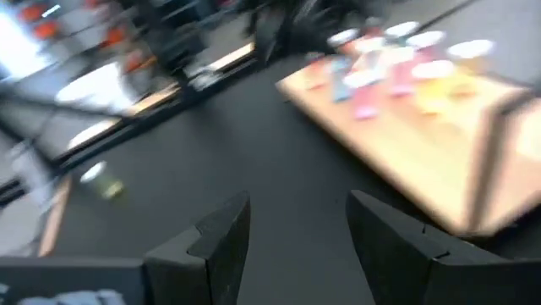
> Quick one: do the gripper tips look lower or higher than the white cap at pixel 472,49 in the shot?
Lower.
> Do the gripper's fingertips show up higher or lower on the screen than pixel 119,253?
Higher.
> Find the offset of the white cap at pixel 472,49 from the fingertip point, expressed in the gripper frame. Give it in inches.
Right 8.6 inches, up 2.3 inches, forward 9.4 inches.
